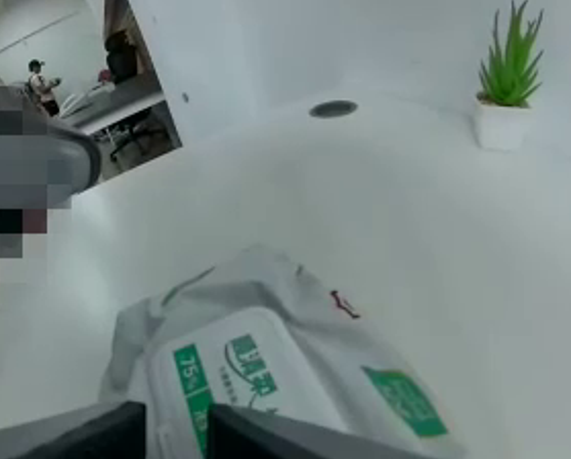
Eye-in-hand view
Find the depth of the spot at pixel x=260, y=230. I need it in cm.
26.4 cm.
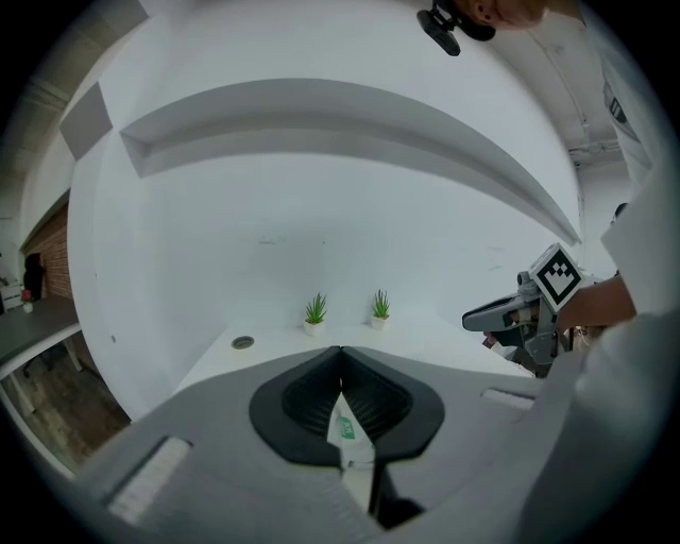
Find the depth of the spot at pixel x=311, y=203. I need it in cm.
46.7 cm.
